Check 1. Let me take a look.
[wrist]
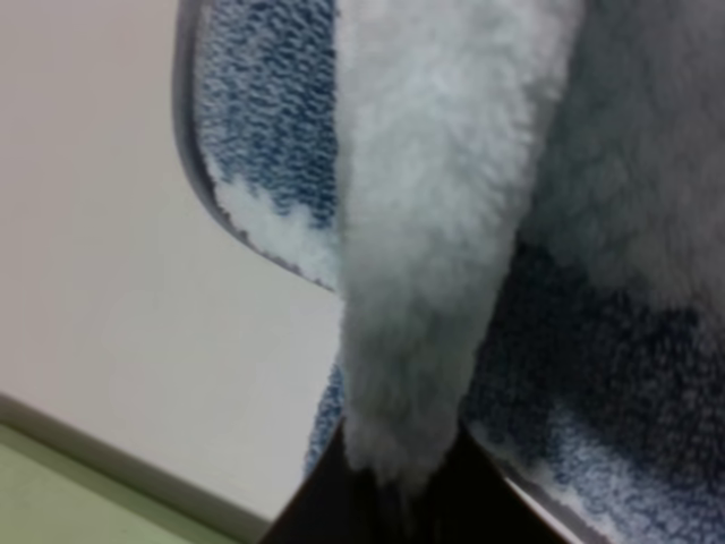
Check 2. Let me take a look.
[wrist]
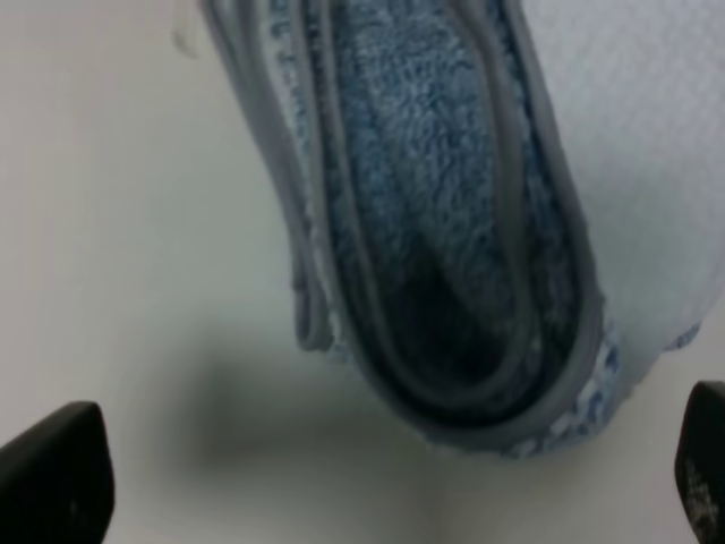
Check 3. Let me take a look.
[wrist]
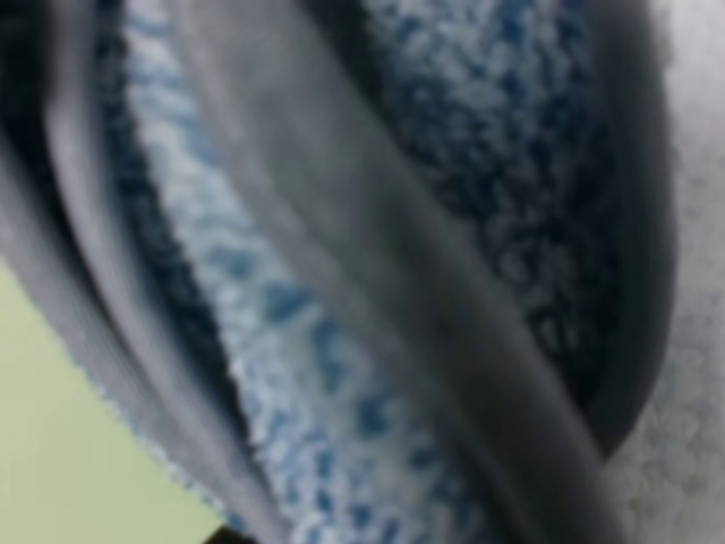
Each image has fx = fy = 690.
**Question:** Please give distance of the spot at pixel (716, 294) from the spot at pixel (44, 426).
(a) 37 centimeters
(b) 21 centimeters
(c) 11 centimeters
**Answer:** (b)

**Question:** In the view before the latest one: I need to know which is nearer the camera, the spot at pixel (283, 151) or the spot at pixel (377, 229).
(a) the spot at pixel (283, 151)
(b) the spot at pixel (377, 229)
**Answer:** (b)

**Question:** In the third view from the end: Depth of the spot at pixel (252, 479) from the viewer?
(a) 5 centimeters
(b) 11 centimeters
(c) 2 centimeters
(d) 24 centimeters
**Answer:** (d)

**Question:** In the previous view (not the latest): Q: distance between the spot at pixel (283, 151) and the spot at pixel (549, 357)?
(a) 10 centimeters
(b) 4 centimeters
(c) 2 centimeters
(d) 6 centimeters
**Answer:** (a)

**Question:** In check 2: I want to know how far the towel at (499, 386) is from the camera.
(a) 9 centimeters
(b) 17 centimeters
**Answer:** (b)

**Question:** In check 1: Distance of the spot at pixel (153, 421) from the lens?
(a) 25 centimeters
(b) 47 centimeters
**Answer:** (a)

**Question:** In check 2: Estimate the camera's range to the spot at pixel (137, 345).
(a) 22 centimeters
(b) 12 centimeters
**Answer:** (a)

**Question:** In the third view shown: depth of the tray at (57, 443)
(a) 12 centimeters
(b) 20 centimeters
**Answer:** (b)

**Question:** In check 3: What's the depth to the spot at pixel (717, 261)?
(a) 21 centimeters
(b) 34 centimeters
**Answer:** (a)

